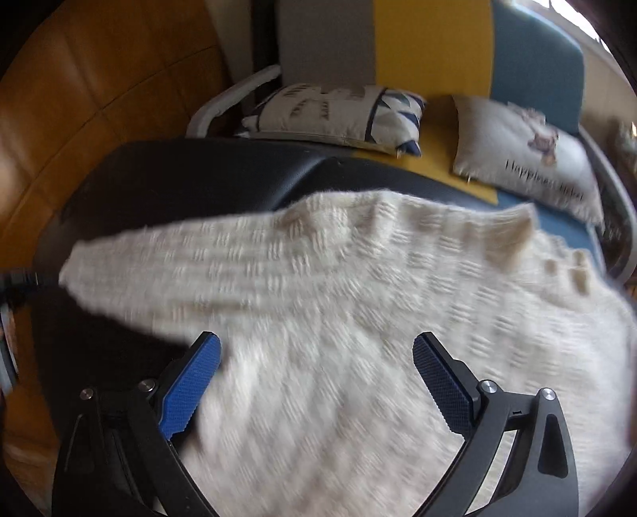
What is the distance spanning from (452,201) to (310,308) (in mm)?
175

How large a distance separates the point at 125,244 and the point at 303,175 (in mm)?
246

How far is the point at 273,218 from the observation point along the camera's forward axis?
19.6 centimetres

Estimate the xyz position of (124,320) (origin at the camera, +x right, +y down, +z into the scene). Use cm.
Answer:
(-17.3, 5.1, 16.9)

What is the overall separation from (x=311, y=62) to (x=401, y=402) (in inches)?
37.63

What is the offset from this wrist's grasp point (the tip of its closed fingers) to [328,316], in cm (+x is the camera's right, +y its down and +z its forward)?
(0.7, -0.4, 2.1)

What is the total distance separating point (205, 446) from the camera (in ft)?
0.347

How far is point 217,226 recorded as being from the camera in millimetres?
205

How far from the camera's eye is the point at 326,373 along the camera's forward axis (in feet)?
0.433

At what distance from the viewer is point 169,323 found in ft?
0.524

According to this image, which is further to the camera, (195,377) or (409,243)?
(409,243)

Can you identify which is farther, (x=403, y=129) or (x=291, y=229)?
(x=403, y=129)

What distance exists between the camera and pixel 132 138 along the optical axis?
2.376 feet

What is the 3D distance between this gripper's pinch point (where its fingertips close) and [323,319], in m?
0.021

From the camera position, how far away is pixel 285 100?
1.916 feet

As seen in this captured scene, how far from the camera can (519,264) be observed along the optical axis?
0.142 meters

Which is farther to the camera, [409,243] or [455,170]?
[455,170]

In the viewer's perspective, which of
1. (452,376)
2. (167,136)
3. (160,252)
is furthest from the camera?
(167,136)

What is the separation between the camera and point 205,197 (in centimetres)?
26.3

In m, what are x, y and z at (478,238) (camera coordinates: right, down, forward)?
(0.128, -0.021, 0.159)

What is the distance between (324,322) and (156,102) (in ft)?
3.951

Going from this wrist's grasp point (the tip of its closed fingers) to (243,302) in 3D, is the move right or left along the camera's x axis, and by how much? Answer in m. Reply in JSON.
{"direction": "left", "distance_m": 0.050}

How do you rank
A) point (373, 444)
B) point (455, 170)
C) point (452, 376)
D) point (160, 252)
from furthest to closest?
point (455, 170)
point (160, 252)
point (373, 444)
point (452, 376)

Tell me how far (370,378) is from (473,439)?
0.090m

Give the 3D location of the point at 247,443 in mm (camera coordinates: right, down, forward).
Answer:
(-40, 105, 111)

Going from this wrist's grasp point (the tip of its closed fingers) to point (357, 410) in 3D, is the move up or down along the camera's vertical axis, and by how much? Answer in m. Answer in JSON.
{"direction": "down", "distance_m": 0.046}

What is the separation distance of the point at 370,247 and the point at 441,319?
0.230 ft
